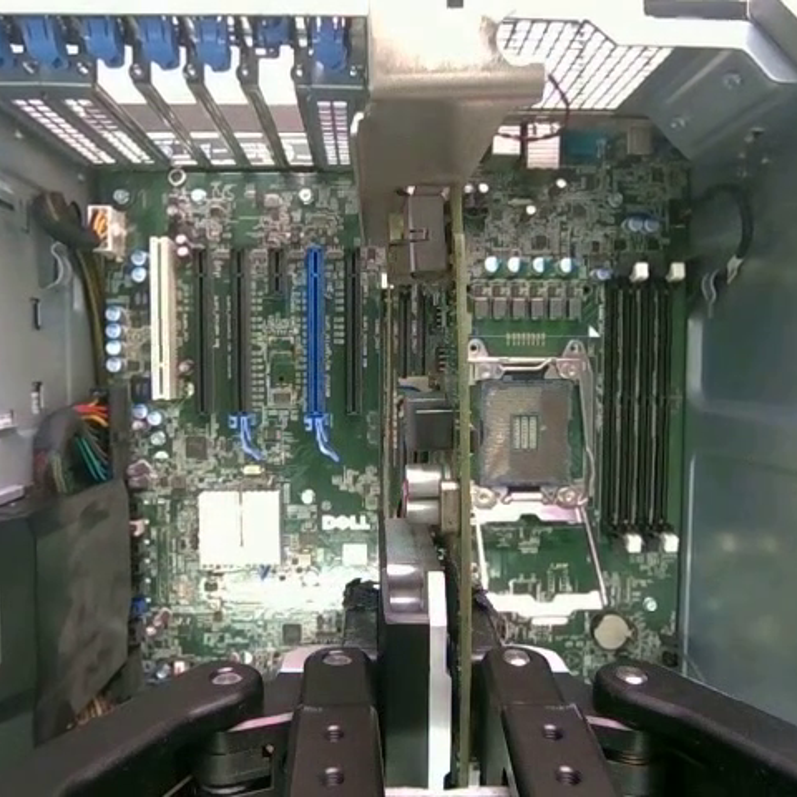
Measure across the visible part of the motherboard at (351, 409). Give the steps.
Real size ≈ 30.2 cm
Edges: (134, 412), (682, 405)
Size in the image = √((682 − 134)² + (412 − 405)²) = 548 px
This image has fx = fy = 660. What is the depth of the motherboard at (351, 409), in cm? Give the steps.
Depth = focal length × real size ÷ size in the image = 660 × 30.2 ÷ 548 = 36.4 cm
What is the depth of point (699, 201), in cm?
34.6
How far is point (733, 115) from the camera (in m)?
0.266
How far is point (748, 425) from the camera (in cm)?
30.7
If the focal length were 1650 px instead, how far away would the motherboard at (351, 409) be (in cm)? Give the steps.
Depth = focal length × real size ÷ size in the image = 1650 × 30.2 ÷ 548 = 90.9 cm
